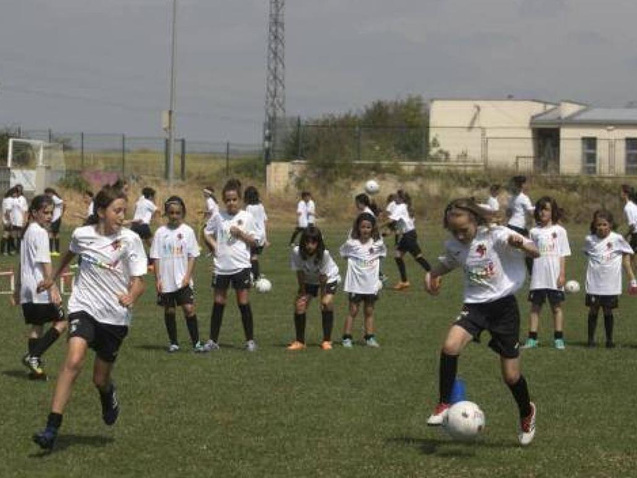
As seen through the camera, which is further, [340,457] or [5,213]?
[5,213]

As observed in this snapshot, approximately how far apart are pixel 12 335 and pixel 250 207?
10.9 metres

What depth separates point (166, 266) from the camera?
14.9m

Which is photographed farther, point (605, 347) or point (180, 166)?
point (180, 166)

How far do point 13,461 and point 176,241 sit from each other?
6.28 metres

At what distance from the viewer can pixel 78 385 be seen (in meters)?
12.3

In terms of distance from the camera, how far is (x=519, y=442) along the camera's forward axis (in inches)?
375

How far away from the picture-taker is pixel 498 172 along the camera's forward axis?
2328 inches

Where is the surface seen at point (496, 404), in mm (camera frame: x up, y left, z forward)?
(-1417, -1526, 11285)

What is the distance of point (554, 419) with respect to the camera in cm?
1062

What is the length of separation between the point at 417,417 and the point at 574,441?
1.49 metres

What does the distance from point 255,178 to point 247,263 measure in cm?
4894

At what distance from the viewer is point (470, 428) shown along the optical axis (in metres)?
9.01

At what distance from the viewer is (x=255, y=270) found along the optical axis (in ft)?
81.8

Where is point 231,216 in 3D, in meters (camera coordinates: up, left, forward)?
(0.25, 1.01, 15.21)

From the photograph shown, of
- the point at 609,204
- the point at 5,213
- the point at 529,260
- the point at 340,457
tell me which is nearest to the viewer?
the point at 340,457

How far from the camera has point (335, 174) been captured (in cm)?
5950

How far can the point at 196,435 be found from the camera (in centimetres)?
979

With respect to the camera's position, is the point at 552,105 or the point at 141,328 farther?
the point at 552,105

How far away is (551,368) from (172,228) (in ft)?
14.9

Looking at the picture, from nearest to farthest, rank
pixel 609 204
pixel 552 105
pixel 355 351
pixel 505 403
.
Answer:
pixel 505 403, pixel 355 351, pixel 609 204, pixel 552 105

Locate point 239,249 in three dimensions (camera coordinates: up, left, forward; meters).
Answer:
(-0.12, 0.90, 15.10)

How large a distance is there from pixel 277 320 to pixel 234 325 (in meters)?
0.94
